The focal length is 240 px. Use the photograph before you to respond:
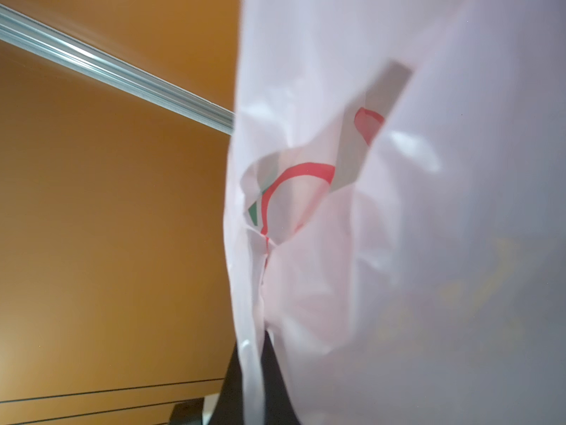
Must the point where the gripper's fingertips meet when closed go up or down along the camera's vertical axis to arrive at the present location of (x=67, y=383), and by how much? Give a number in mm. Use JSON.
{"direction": "down", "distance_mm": 254}

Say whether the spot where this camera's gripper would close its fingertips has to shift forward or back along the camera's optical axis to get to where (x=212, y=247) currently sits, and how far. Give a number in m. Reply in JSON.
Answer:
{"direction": "forward", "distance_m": 0.520}

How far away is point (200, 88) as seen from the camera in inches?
23.10

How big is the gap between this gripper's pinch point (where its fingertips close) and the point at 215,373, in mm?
614

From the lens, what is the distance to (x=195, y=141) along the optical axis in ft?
2.041

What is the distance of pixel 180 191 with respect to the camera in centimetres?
58.4

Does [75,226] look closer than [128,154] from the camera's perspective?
Yes

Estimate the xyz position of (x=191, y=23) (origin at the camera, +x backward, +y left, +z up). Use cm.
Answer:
(-45.4, 18.6, 35.4)

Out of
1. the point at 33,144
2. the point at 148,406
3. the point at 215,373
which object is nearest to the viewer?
the point at 33,144

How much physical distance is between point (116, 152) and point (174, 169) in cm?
13.1

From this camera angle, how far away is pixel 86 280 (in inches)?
17.80

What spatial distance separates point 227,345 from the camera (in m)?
0.614

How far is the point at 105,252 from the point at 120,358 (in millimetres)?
211

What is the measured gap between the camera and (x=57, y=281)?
425mm

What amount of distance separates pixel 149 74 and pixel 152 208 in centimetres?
30.3

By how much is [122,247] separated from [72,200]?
135 millimetres

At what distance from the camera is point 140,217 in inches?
20.66

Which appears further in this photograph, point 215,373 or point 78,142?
point 215,373

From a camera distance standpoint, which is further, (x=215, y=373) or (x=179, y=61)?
(x=215, y=373)

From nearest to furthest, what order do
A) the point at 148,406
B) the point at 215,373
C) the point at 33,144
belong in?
1. the point at 33,144
2. the point at 148,406
3. the point at 215,373

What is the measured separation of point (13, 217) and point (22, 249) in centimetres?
6.0

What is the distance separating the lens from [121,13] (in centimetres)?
43.1

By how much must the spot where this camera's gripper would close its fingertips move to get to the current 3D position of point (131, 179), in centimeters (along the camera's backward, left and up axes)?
(-42.8, 34.8, 12.3)

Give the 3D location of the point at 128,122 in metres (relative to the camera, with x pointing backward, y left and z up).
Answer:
(-0.532, 0.374, 0.202)

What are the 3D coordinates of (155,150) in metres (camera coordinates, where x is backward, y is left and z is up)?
(-0.561, 0.319, 0.144)

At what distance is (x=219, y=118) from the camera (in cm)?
64.6

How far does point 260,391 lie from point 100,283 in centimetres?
55.4
